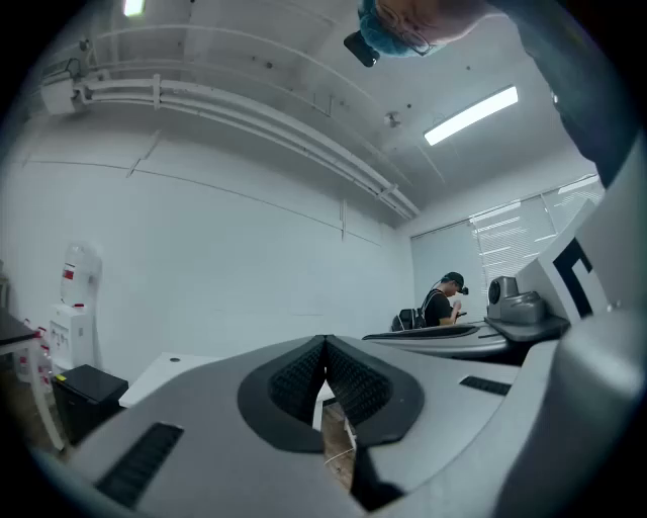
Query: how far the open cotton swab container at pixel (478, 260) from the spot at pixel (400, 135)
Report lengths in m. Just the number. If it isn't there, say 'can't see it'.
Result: can't see it
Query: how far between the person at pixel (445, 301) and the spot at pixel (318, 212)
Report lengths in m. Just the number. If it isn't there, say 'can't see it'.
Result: 1.60
